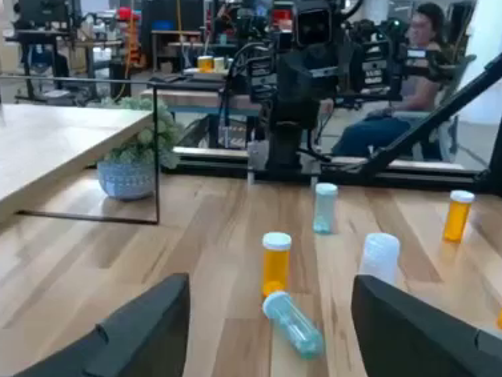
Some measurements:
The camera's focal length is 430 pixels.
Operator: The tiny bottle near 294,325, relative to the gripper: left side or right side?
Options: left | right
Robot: right
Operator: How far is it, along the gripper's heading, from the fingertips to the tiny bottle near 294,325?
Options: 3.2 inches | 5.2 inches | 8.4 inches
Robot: 8.4 inches
